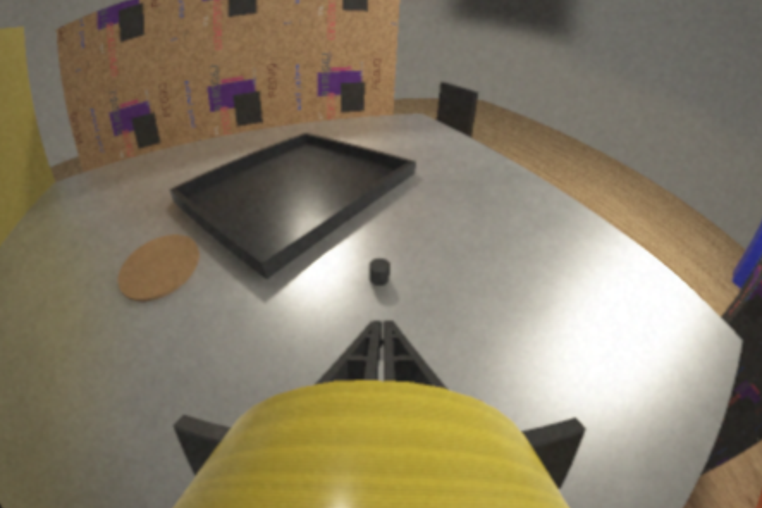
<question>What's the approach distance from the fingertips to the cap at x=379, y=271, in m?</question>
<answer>0.101 metres from the fingertips.</answer>
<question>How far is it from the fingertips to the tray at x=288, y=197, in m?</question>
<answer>Roughly 0.262 metres.</answer>
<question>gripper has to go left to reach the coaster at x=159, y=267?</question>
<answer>yes</answer>
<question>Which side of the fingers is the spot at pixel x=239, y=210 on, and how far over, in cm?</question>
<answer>Something like 17.3 centimetres left.</answer>
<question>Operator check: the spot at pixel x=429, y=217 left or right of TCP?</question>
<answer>right</answer>
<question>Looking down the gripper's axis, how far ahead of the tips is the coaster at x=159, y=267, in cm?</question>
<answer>9.5 centimetres in the pointing direction.</answer>
